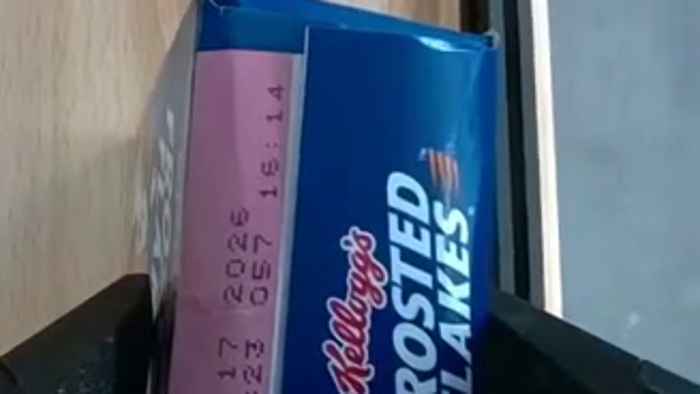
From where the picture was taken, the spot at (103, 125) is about 19 cm away.
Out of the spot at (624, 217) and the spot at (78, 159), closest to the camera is the spot at (78, 159).
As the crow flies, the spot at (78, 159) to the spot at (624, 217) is 131 cm.
